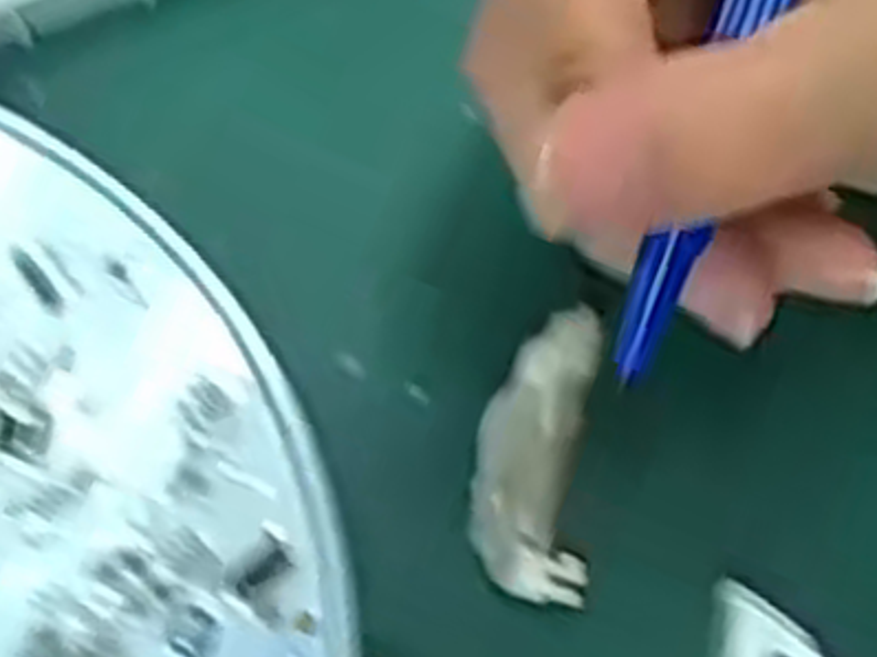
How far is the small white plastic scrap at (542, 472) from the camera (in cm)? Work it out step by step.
Opposite edges: (557, 312), (536, 608)
True size ≈ 4.9 cm
Size in the image = √((557 − 536)² + (608 − 312)²) = 297 px
Focal length ≈ 1640 px
Depth = focal length × true size ÷ size in the image = 1640 × 4.9 ÷ 297 = 27.1 cm
